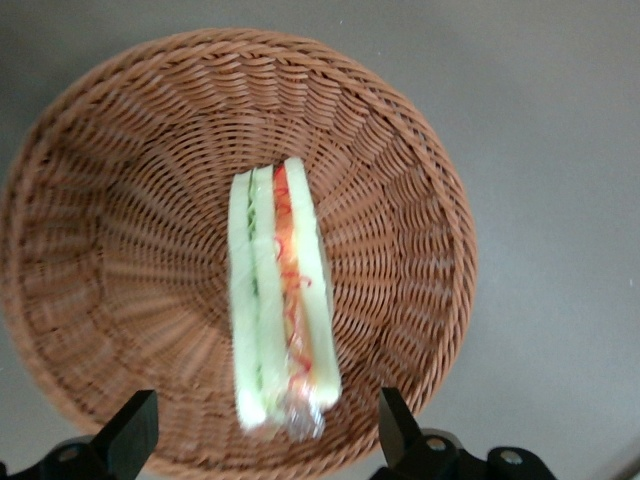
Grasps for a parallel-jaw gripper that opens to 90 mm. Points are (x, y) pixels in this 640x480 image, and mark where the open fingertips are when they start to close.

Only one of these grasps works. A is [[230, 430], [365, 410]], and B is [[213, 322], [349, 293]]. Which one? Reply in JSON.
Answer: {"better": "B", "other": "slips"}

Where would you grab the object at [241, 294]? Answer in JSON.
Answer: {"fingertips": [[209, 295], [345, 273]]}

